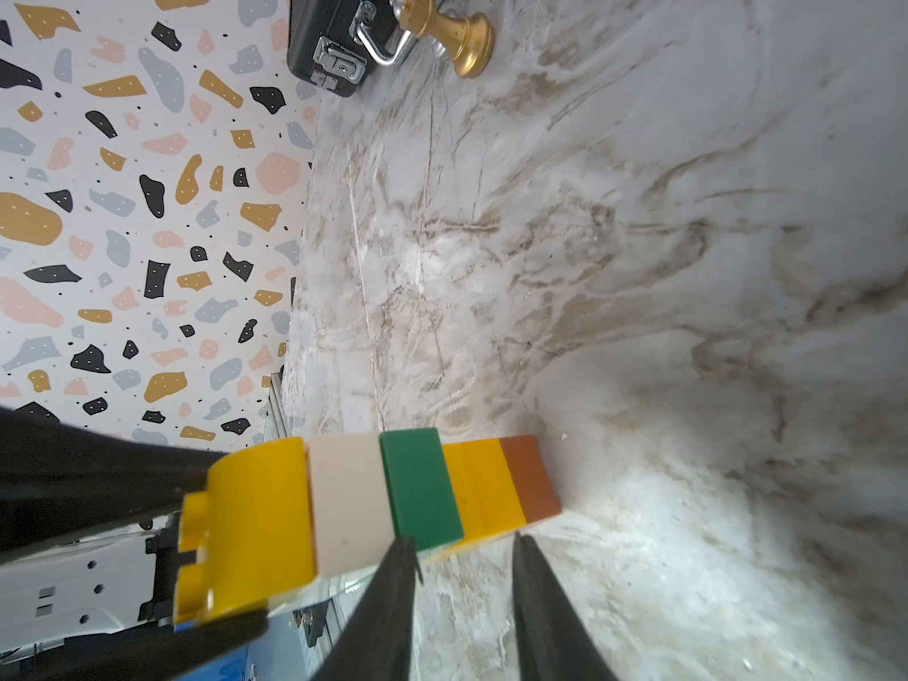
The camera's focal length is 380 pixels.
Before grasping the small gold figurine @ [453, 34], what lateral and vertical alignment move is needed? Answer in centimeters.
left: 0.8, up: 13.1
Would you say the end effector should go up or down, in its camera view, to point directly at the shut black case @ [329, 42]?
up
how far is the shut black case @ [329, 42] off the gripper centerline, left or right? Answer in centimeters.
left: 11.5
